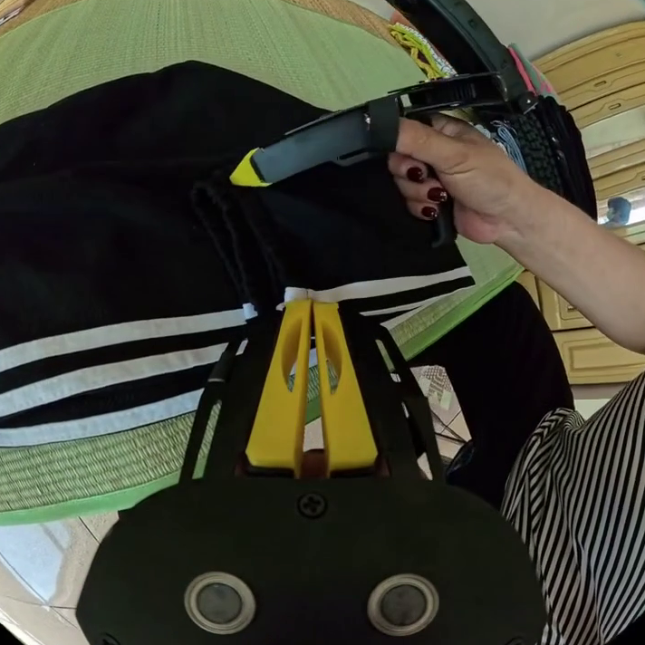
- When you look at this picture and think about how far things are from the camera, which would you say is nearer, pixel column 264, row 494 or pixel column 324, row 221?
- pixel column 264, row 494
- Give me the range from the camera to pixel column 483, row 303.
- 16.3 inches
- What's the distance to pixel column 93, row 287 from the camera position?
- 5.2 inches
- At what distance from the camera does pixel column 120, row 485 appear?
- 4.8 inches
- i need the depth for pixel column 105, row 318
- 5.3 inches
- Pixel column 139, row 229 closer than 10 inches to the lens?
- yes
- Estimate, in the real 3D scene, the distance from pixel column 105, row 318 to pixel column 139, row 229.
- 2.8 inches
